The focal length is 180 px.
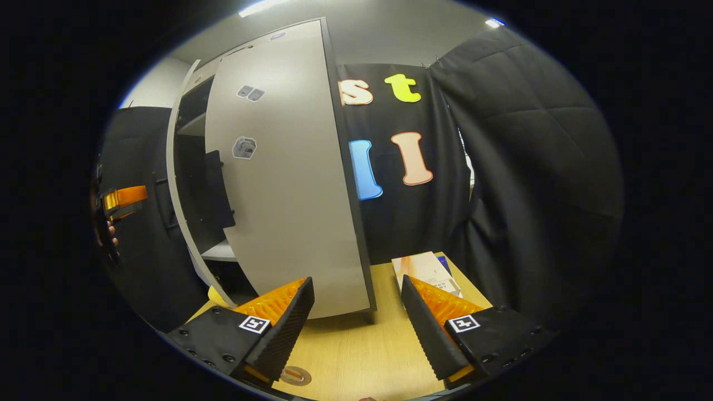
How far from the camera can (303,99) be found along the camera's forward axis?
0.235 m

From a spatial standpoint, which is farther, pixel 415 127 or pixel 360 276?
pixel 415 127

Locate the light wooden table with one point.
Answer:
(356, 356)

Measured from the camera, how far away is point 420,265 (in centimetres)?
58.1

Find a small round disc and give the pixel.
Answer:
[295,376]

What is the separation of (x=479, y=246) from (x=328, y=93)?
0.990 meters

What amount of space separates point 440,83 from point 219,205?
1208 mm

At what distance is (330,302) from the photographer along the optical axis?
1.160ft

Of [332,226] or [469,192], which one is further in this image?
[469,192]

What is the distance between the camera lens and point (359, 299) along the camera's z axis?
36.4 cm

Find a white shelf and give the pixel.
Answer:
(220, 252)

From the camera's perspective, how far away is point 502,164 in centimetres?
54.3

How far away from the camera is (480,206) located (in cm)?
77.3

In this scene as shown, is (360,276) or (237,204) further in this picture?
(360,276)

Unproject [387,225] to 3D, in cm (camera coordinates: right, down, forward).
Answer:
(15.0, 11.7, 87.5)

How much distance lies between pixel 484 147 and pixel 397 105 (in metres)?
0.525

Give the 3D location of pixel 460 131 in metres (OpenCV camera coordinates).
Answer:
(0.551, -0.446, 0.764)

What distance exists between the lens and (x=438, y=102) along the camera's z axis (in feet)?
2.629

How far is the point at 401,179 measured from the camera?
85.6cm

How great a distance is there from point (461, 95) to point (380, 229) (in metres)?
0.917
